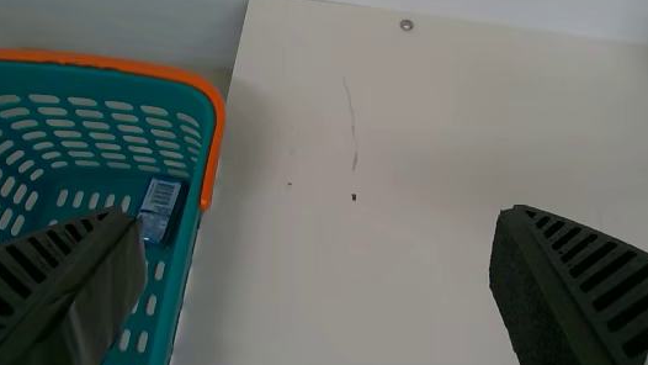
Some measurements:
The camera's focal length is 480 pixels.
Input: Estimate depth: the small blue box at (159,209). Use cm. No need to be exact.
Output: roughly 53 centimetres
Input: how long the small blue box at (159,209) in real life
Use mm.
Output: roughly 70 millimetres
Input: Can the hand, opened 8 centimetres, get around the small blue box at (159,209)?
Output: yes
